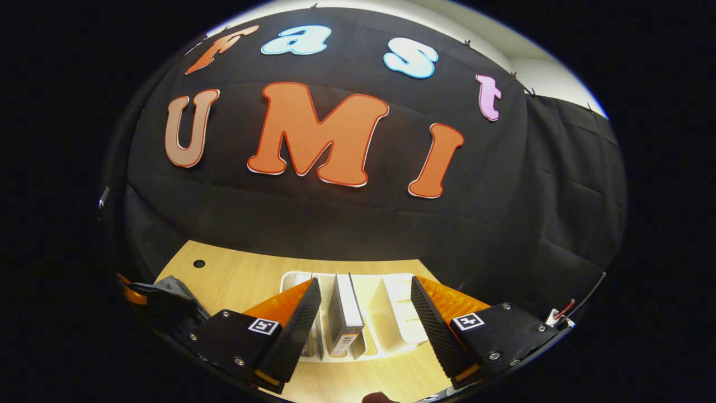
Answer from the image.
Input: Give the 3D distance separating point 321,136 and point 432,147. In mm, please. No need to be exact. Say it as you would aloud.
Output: three hundred fifty-four millimetres
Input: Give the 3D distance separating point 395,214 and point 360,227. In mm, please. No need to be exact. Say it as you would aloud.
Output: one hundred thirty-three millimetres
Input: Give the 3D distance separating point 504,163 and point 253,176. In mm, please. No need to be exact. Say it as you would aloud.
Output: one thousand sixty-nine millimetres
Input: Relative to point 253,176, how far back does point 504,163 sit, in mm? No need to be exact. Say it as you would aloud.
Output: one hundred ninety-two millimetres
